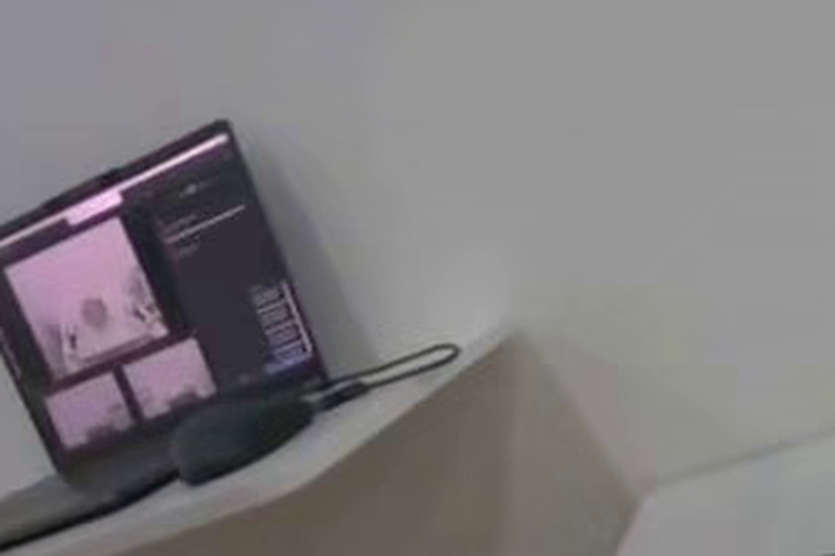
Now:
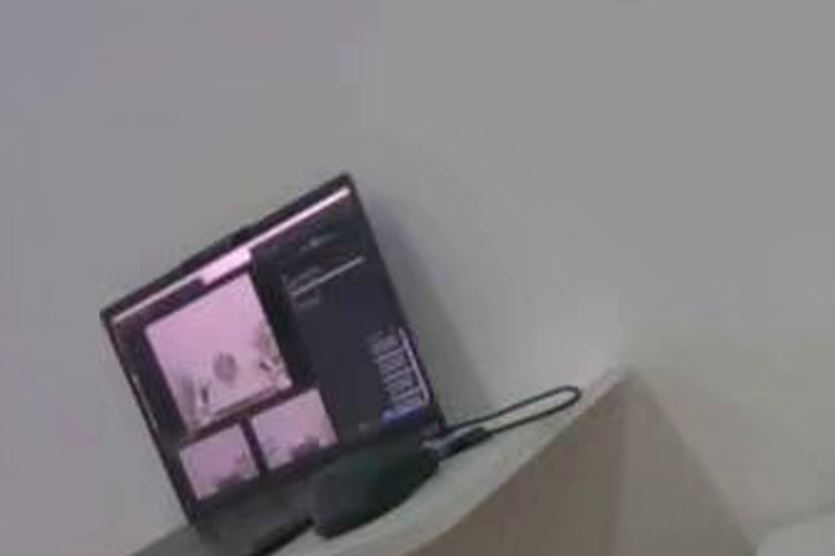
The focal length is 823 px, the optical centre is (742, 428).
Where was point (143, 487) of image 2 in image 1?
[6, 434]
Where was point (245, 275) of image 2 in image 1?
[115, 219]
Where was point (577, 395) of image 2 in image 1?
[455, 352]
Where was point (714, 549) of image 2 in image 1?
[598, 506]
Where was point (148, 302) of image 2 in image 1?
[7, 242]
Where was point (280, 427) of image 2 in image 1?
[156, 376]
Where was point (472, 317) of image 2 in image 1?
[357, 271]
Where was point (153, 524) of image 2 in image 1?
[20, 473]
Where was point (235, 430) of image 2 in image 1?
[107, 378]
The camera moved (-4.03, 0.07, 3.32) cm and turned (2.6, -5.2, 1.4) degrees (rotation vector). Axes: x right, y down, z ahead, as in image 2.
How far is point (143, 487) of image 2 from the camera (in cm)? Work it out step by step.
Same point in image 1: (6, 434)
Lens distortion: too large to triangulate
Estimated depth: about 94.5 cm
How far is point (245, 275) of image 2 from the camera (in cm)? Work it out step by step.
Same point in image 1: (115, 219)
Lens distortion: too large to triangulate
Estimated depth: about 80.9 cm
